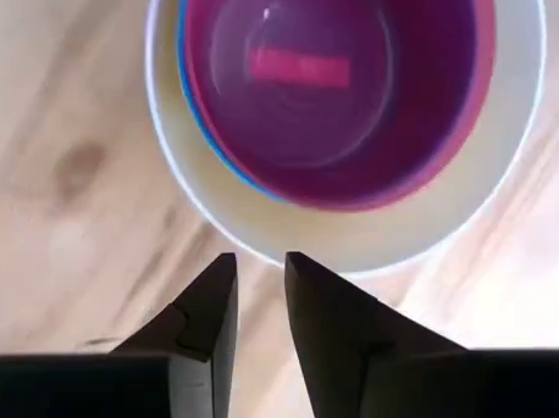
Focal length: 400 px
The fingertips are 9.2cm off the table.
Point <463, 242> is 0.0cm above the table.
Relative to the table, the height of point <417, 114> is 3.8cm.
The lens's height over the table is 19.2cm.
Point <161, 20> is 6.5cm above the table.
